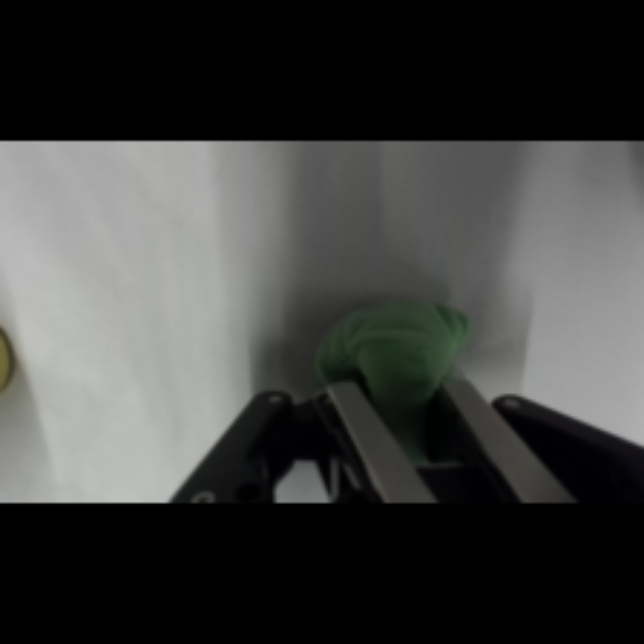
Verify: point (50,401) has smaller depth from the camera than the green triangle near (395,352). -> No
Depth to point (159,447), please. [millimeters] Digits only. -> 184
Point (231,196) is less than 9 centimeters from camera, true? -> No
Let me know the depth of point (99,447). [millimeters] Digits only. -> 183
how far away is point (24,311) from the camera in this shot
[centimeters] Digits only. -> 16.3
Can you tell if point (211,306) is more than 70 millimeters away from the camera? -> Yes
